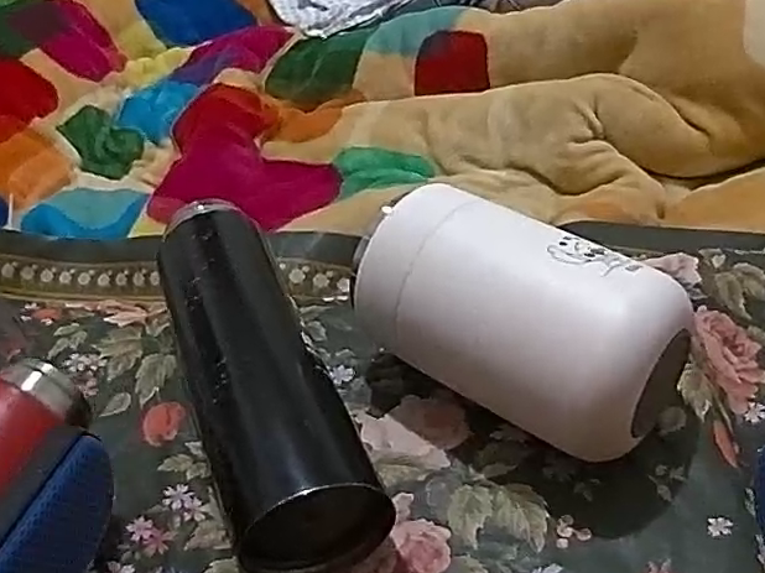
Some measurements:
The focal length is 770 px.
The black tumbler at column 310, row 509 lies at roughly 0.262 m from the camera.
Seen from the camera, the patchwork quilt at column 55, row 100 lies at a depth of 0.784 m.
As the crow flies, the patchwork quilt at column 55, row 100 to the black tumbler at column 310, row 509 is 0.687 m.
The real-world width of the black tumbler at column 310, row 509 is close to 0.055 m.
